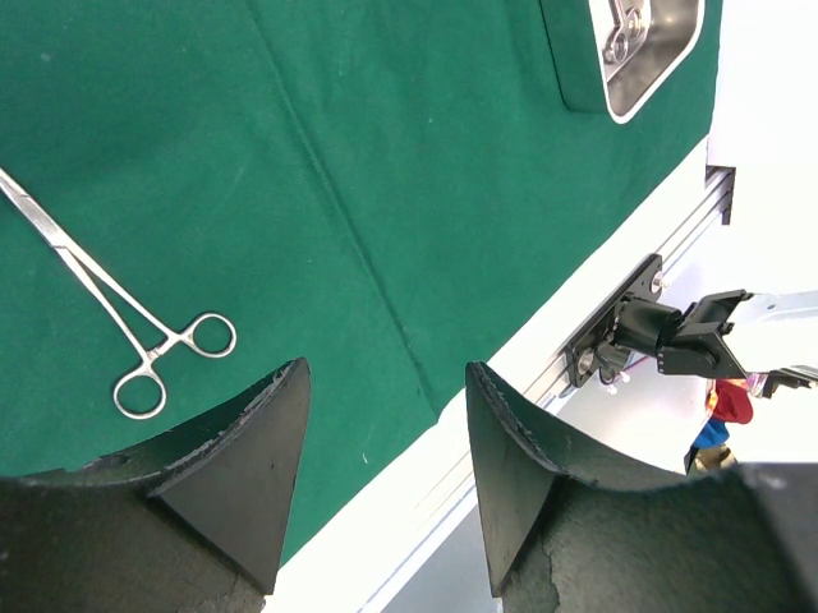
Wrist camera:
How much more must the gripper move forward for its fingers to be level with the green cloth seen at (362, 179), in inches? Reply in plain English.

The forward offset of the green cloth seen at (362, 179) from the gripper's fingertips along the gripper's axis is 7.0 inches.

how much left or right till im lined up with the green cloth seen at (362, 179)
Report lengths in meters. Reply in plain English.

Seen from the wrist camera, the green cloth seen at (362, 179) is offset from the fingertips by 0.025 meters left.

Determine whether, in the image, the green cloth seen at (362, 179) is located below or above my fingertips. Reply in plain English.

In the image, the green cloth seen at (362, 179) is above the fingertips.

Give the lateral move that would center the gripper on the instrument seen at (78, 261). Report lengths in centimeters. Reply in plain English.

The left-right offset of the instrument seen at (78, 261) with respect to the end effector is 14.4 centimeters left.

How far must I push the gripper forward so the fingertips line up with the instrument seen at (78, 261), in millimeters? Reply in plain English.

Depth-wise, along the approach, the instrument seen at (78, 261) lies in front of the fingers by 76 millimeters.

